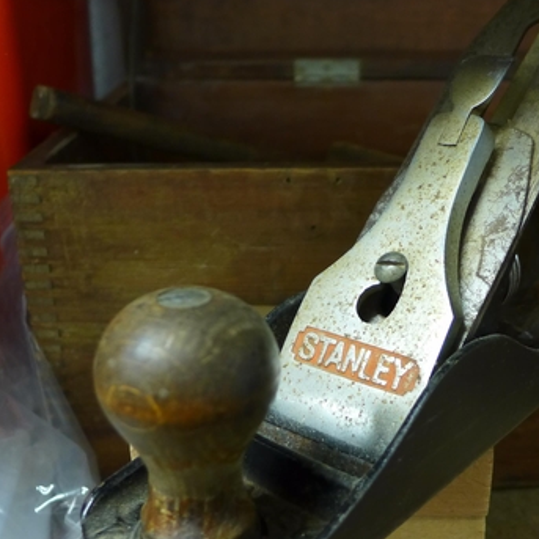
> Work out how long the orange stanley decal is. [cm] A rough figure will do.
4
> Let me know the depth of the orange stanley decal. [cm] A rough figure will do.
37
